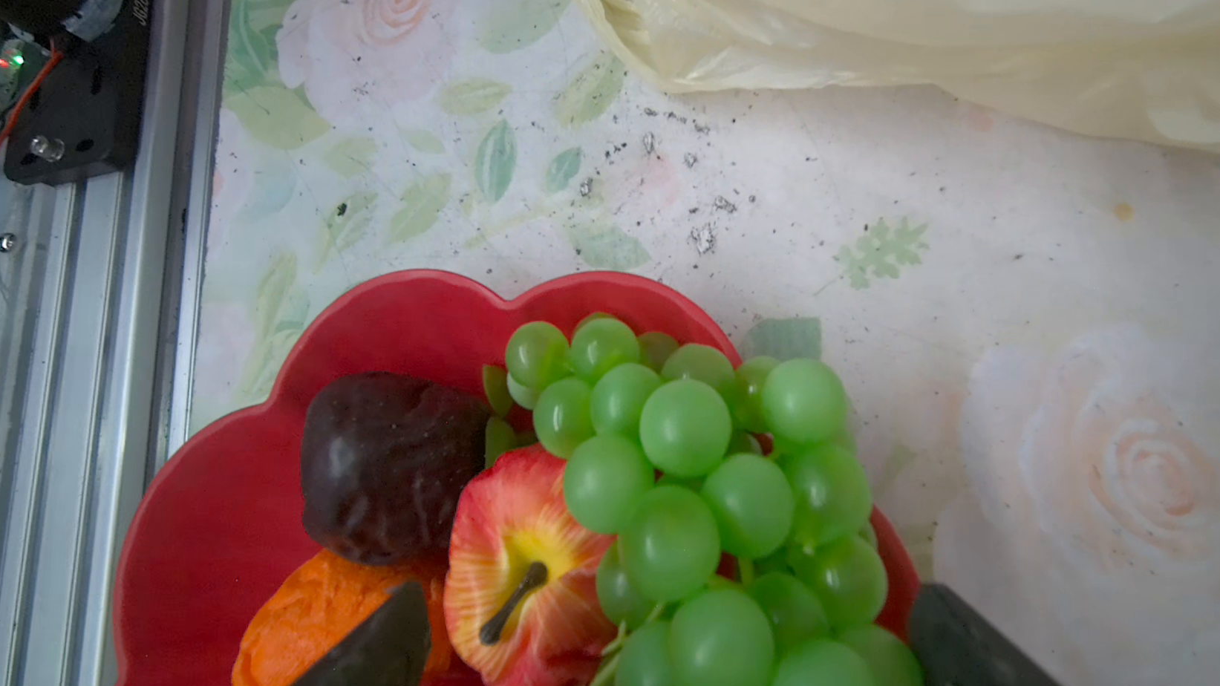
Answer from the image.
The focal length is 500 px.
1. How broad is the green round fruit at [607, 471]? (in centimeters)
1.6 centimeters
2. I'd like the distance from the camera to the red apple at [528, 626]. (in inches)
4.8 inches
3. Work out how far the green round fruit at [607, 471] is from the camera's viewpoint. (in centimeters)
10.1 centimeters
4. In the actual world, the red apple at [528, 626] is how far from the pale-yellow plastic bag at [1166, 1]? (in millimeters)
198 millimeters
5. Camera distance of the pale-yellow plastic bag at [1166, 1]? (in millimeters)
110 millimeters
